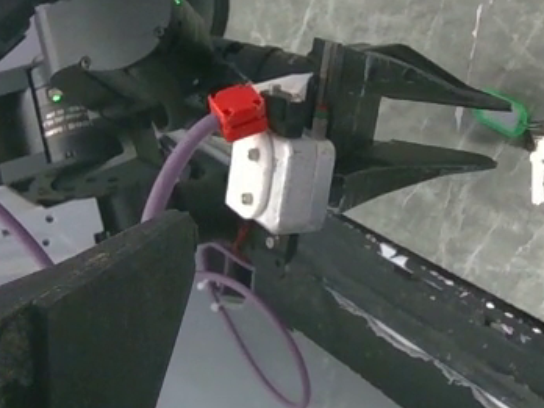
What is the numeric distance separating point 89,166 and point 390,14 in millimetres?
245

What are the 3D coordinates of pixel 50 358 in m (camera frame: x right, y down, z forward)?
(-0.029, 0.020, 0.101)

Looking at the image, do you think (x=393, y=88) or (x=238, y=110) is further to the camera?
(x=393, y=88)

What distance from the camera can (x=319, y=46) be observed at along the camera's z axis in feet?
1.090

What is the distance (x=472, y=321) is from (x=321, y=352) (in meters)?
0.180

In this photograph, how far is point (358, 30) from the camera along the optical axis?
0.529m

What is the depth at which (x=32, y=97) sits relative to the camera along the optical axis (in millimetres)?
394

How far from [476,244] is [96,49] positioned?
0.914ft

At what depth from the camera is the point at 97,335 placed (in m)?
0.114

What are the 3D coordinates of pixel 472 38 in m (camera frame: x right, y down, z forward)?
(0.135, -0.112, 0.438)

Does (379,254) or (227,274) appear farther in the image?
(227,274)

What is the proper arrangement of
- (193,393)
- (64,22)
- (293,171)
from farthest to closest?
(193,393) > (64,22) > (293,171)

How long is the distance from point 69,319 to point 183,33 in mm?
239

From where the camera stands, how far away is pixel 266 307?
0.666 m

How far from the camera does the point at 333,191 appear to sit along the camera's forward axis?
0.343 meters

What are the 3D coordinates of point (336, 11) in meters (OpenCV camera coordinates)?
(0.053, -0.158, 0.547)

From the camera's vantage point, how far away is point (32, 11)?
1.962 feet

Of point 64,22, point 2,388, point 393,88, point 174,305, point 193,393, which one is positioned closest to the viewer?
point 2,388

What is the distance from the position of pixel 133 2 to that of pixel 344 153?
12.3 cm

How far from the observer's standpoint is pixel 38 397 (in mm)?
99

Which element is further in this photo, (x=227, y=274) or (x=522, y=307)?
(x=227, y=274)

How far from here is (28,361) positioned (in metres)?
0.096

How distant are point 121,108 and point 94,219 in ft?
0.738
